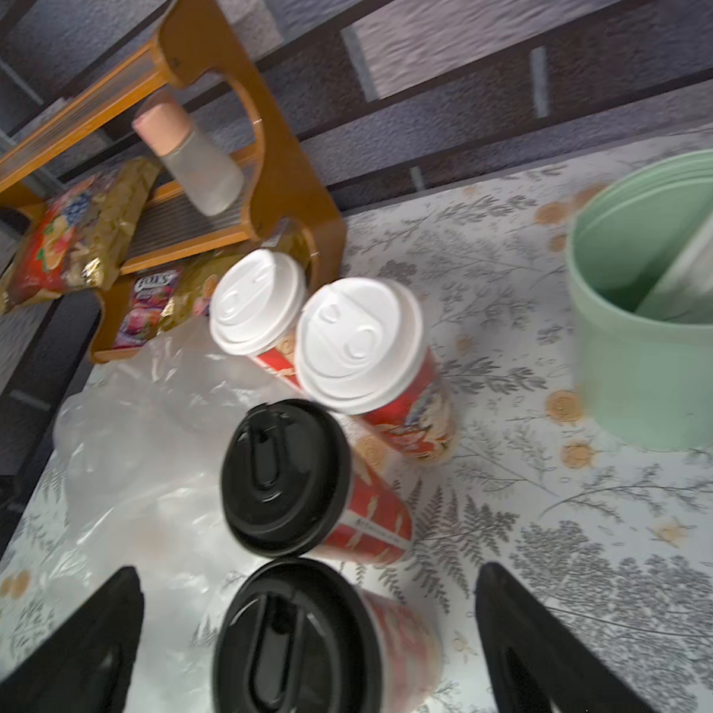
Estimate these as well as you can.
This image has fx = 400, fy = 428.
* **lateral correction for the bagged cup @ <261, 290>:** left
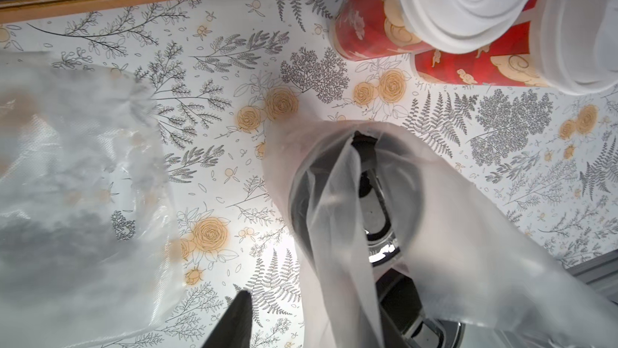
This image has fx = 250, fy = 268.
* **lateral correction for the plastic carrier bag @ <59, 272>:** left
